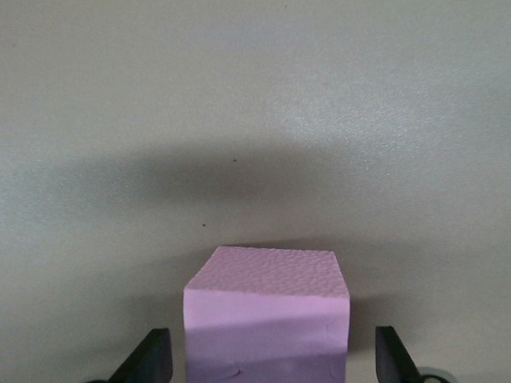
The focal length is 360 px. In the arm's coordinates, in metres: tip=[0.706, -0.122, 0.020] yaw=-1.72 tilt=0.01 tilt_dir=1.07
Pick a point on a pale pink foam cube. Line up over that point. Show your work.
Pale pink foam cube: at (267, 335)
Spot straight below the gripper: (273, 332)
Error right in the image ≈ 0.001 m
Error up in the image ≈ 0.016 m
Image right, in the arm's axes = (cos(yaw), sin(yaw)) = (cos(-1.72), sin(-1.72)) = (-0.149, -0.989)
Image up, in the arm's axes = (-sin(yaw), cos(yaw)) = (0.989, -0.149)
Move = error right × image right + error up × image up = 0.001 × (-0.149, -0.989) + 0.016 × (0.989, -0.149) = (0.016, -0.003) m
Target = tip + move = (0.706, -0.122) + (0.016, -0.003) = (0.722, -0.125) m
Distance to move = √(0.016² + (-0.003)²) = 0.016 m
Lined up before the move (within 0.02 m)? 0.016 < 0.02, so yes
